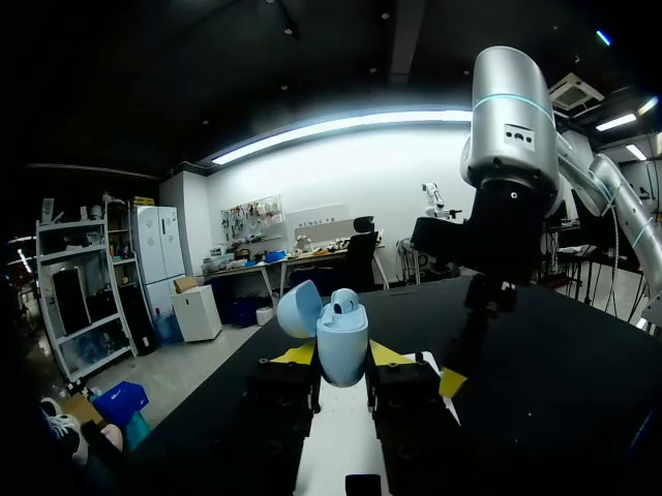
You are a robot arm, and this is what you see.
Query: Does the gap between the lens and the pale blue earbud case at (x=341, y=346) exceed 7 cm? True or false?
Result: true
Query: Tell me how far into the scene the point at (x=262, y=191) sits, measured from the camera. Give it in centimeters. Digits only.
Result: 313.6
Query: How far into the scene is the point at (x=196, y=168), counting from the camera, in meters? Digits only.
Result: 2.917
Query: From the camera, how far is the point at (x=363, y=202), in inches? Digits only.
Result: 117.6
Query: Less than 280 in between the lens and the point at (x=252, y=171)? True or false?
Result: true
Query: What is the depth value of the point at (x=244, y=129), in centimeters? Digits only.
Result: 259.5
